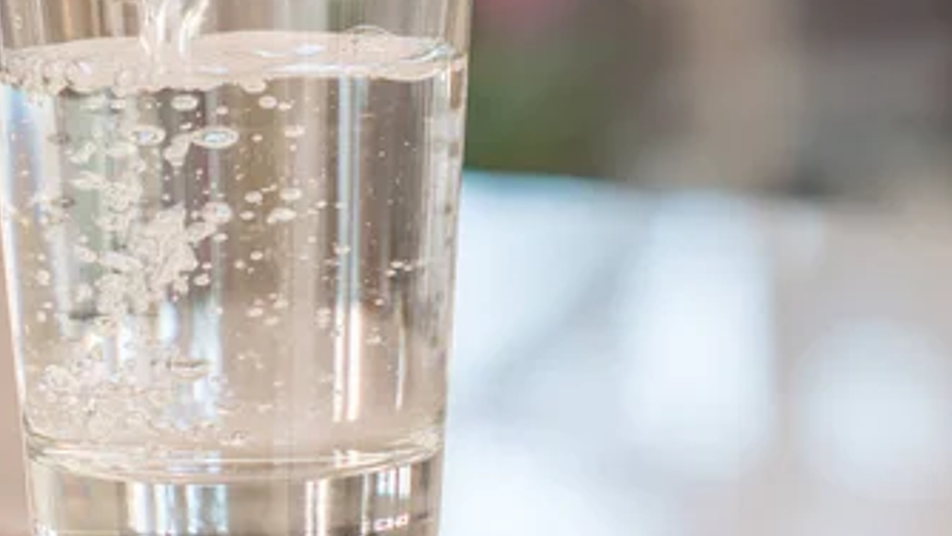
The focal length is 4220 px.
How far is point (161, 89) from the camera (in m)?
0.616
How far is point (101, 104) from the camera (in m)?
0.619
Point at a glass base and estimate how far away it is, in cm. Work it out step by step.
Location: (235, 523)
Edge pixels: (35, 528), (437, 517)
Span in the image = √((437 - 35)² + (528 - 517)²) = 402 px
Actual span ≈ 5.9 cm
Distance from the camera = focal length · actual span / span in the image = 4220 · 5.9 / 402 = 61.9 cm
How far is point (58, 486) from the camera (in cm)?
62.8
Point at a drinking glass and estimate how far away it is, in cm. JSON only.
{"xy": [229, 255], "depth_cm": 61.7}
